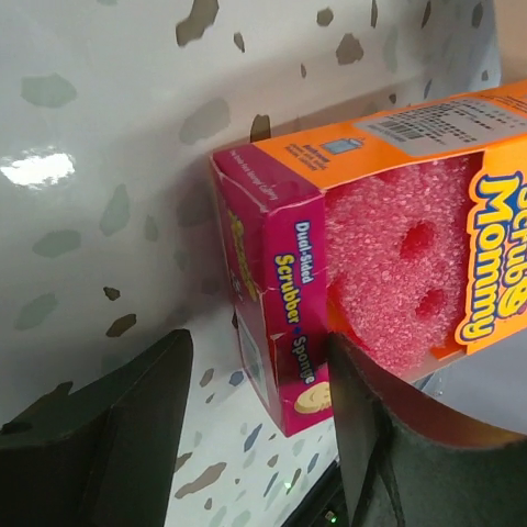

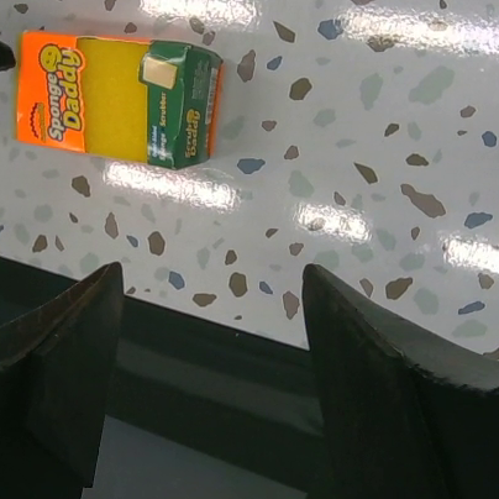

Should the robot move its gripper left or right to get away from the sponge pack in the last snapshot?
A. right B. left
A. right
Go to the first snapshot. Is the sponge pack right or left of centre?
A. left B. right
B. right
